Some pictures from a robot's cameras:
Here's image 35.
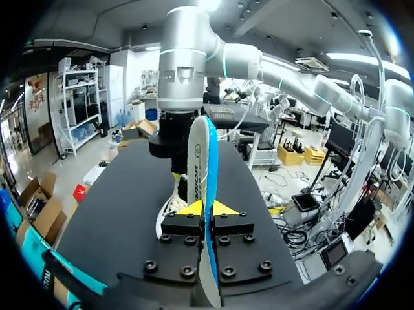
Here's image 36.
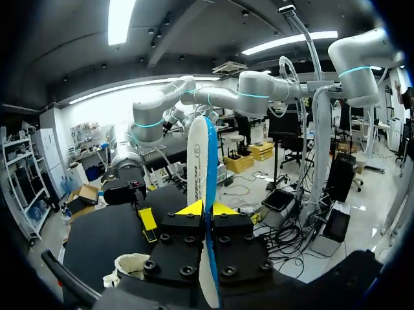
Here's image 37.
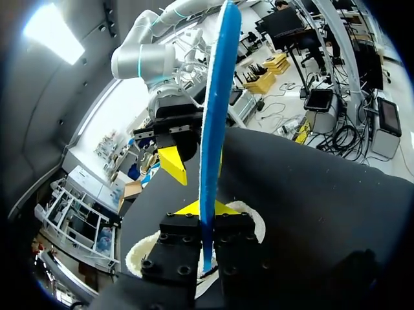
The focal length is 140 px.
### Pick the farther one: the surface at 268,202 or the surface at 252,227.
The surface at 268,202

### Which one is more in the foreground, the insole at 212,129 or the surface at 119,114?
The insole at 212,129

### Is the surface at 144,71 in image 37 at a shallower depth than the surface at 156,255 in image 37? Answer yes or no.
No

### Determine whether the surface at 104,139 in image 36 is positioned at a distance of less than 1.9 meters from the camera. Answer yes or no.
No

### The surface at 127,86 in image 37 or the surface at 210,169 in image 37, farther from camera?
The surface at 127,86 in image 37

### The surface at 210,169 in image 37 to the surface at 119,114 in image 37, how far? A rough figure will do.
4.8 meters

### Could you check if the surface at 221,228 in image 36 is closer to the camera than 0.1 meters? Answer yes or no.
Yes

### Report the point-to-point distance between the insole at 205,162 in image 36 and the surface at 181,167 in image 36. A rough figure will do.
2.2 meters

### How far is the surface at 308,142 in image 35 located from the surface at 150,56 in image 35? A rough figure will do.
5.9 meters

